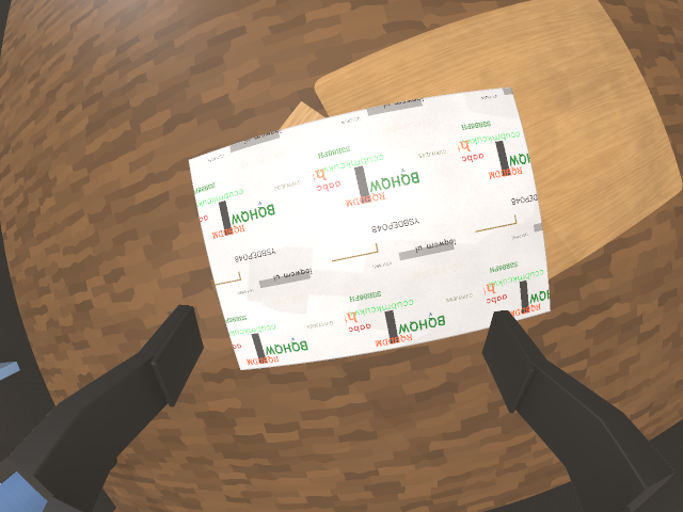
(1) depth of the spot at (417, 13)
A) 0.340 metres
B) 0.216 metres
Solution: B)
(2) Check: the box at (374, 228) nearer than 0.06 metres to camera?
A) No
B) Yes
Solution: A)
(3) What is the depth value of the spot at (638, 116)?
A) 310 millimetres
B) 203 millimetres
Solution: B)
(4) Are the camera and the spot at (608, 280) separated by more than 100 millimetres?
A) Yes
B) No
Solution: A)
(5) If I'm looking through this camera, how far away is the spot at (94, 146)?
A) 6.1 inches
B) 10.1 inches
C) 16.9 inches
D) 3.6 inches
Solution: B)
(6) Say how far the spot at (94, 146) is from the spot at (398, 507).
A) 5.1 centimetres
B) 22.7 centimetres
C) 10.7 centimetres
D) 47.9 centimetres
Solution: D)
